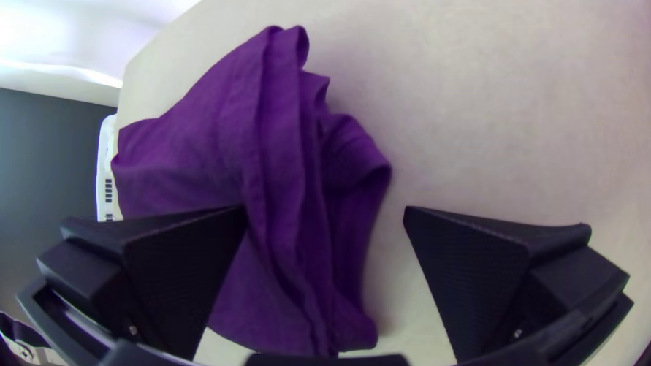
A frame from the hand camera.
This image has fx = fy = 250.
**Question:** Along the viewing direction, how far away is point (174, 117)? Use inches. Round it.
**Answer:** Maybe 5 inches.

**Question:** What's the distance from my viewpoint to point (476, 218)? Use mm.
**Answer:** 68 millimeters.

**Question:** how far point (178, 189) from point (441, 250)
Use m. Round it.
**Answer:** Best guess: 0.13 meters.

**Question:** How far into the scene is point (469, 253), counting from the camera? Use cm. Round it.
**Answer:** Point (469, 253) sits about 6 centimeters away.

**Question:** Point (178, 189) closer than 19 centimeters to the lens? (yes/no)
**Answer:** Yes

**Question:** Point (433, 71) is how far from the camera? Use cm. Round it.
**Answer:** I'd estimate 11 centimeters.

